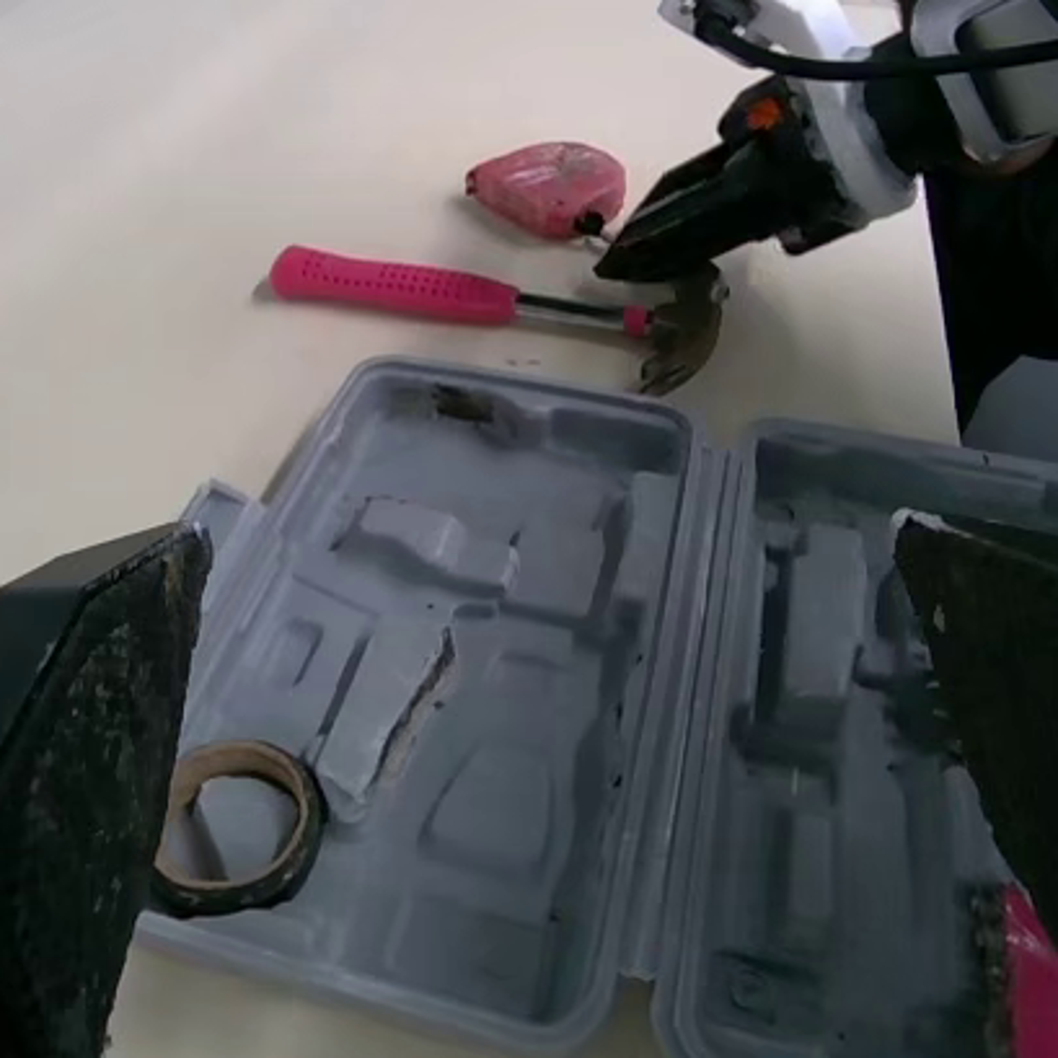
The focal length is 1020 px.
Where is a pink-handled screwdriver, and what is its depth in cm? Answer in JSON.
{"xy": [433, 293], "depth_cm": 39.9}
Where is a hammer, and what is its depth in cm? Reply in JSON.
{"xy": [679, 327], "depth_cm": 37.4}
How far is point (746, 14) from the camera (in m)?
0.334
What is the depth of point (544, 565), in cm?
29.7
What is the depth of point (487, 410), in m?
0.342
